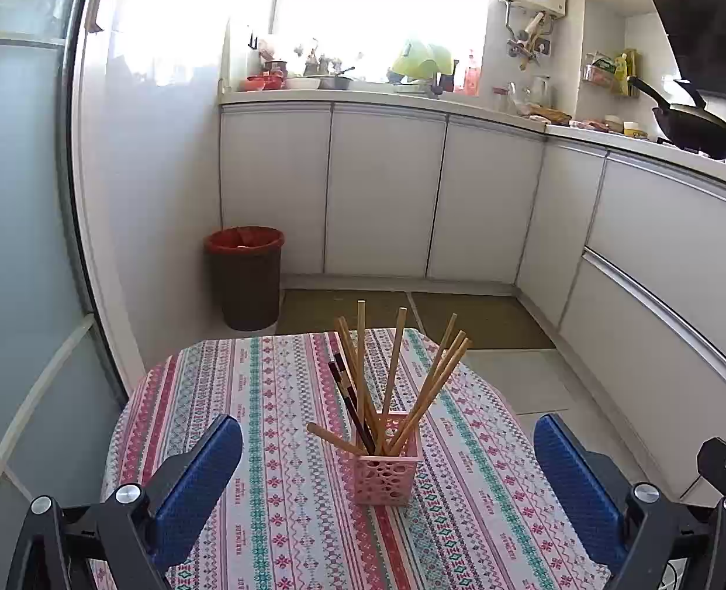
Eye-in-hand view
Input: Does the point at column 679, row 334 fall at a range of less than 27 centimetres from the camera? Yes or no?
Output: no
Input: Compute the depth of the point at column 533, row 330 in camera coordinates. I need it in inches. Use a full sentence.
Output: In this image, the depth of the point at column 533, row 330 is roughly 50.3 inches.
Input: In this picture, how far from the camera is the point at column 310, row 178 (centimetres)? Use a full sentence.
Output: The point at column 310, row 178 is at a depth of 122.3 centimetres.
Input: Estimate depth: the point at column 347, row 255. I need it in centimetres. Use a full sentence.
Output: The estimated depth of the point at column 347, row 255 from the camera is 137.7 centimetres.
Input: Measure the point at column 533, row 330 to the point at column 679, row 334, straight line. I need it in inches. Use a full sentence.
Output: The point at column 533, row 330 and the point at column 679, row 334 are 27.7 inches apart.
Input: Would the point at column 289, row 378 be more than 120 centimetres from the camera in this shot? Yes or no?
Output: no
